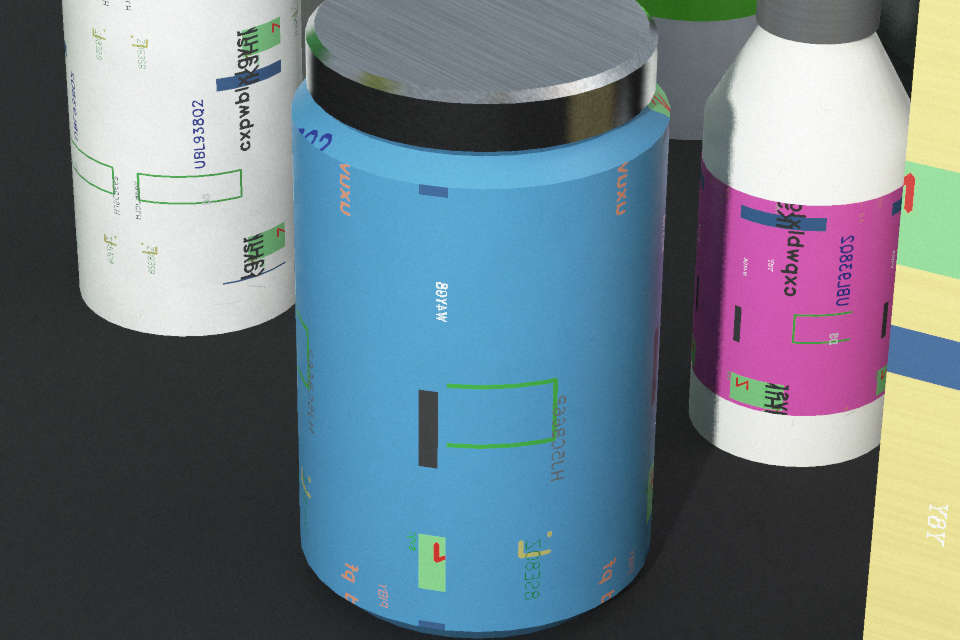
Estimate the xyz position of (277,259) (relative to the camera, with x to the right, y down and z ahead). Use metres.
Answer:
(-0.055, -0.017, 0.806)

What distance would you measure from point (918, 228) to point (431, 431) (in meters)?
0.123

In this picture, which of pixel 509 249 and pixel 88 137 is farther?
pixel 88 137

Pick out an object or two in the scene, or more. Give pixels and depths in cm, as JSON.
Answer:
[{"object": "bottle", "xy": [799, 237], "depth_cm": 71.6}]

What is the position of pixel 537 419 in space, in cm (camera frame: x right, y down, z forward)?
(1.3, 2.2, 64.7)

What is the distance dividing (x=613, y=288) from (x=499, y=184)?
4.1 cm

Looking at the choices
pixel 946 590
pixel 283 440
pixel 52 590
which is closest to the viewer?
pixel 946 590

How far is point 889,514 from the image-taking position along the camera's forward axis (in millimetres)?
619

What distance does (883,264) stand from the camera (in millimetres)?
728

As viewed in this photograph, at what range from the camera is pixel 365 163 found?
24.60 inches

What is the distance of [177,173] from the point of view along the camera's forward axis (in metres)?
0.780

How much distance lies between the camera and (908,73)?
0.965 meters

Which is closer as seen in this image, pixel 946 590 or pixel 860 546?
pixel 946 590

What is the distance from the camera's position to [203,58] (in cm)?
76.5

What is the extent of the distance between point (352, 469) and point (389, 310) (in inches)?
1.78

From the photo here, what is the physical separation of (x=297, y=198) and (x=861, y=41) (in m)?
0.149

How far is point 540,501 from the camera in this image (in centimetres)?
65.7

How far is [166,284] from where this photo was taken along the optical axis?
796 millimetres
